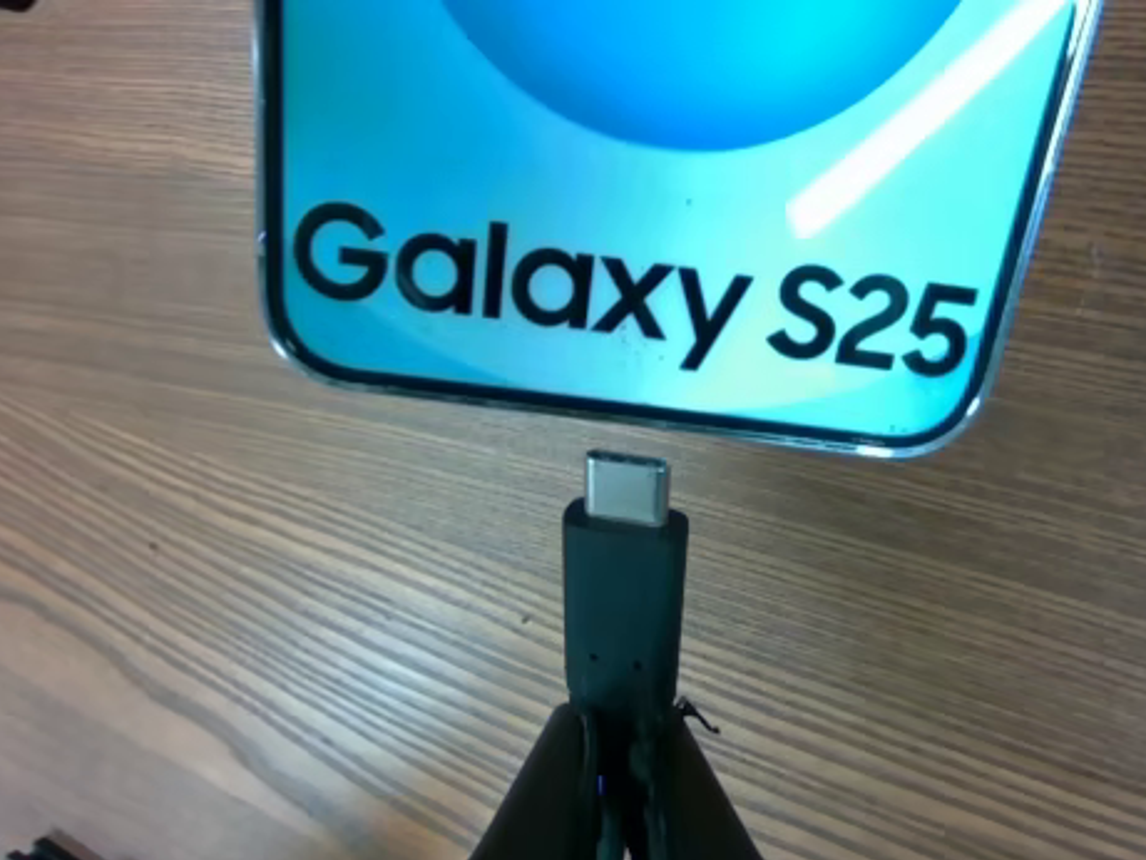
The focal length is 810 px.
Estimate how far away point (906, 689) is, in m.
0.24
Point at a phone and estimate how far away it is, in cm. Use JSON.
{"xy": [662, 212], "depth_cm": 7.1}
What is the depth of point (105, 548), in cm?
38.6
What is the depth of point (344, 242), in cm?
7.2
